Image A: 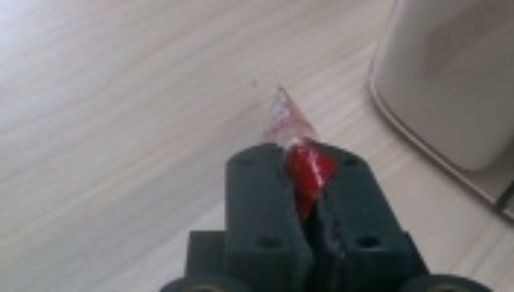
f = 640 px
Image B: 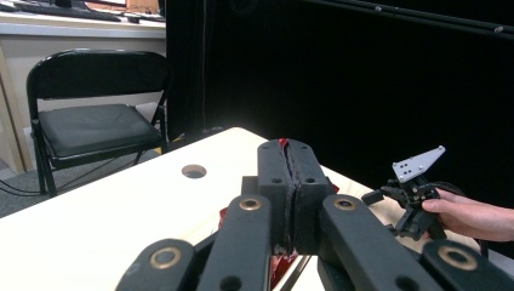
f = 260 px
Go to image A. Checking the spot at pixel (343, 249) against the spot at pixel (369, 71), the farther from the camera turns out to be the spot at pixel (369, 71).
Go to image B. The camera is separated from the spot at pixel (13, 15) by 106.1 centimeters.
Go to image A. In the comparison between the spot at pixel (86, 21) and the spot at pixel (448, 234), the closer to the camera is the spot at pixel (448, 234).
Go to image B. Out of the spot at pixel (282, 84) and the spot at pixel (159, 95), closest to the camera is the spot at pixel (282, 84).
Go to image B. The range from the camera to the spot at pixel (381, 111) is 118.6 centimeters.
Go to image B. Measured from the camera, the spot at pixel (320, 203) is 8.0 centimeters away.
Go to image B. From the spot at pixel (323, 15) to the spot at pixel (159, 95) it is 120.9 centimeters.
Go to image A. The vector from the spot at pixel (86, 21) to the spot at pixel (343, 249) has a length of 20.8 centimeters.
